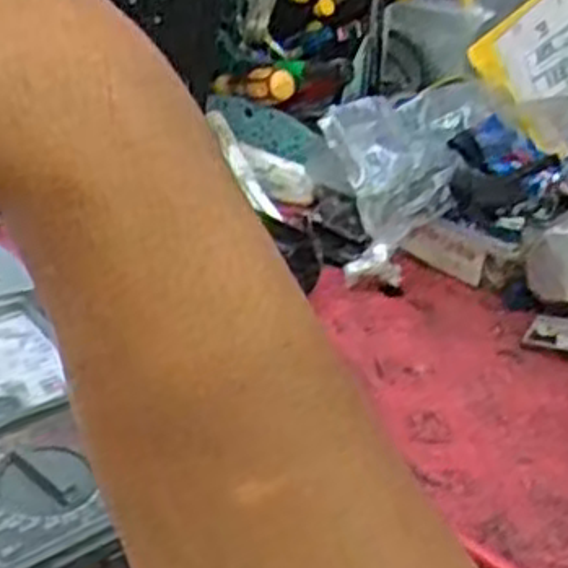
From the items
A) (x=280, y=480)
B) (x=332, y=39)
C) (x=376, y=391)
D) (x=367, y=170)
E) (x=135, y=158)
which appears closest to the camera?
(x=135, y=158)

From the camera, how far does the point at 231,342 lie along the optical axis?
0.184 meters

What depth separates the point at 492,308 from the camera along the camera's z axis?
621 mm

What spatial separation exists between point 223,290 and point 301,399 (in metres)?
0.027

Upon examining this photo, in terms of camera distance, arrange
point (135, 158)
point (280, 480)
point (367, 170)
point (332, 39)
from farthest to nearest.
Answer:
point (332, 39)
point (367, 170)
point (280, 480)
point (135, 158)

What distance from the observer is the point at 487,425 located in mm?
518

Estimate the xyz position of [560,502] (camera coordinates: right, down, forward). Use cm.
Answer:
(12.8, 10.1, 47.4)

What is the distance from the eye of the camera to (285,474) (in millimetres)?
193

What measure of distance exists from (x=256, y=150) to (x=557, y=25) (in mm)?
217

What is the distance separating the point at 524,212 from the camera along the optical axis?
0.635 meters

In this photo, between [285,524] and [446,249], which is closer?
[285,524]

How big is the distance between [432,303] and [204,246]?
447 mm

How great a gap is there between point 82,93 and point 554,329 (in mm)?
463

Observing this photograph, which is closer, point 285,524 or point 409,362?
point 285,524

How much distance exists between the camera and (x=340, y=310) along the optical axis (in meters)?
0.611

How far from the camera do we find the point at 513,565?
0.428 metres

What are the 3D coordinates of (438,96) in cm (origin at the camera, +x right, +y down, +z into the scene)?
(10.5, -12.7, 71.0)

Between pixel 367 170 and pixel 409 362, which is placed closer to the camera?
pixel 409 362

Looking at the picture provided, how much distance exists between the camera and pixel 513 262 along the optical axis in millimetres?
627

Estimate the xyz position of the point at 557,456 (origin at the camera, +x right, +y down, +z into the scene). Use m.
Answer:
(0.134, 0.085, 0.503)

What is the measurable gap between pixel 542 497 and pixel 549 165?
0.808 ft

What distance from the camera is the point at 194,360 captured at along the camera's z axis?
0.602 ft

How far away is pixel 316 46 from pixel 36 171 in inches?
23.40
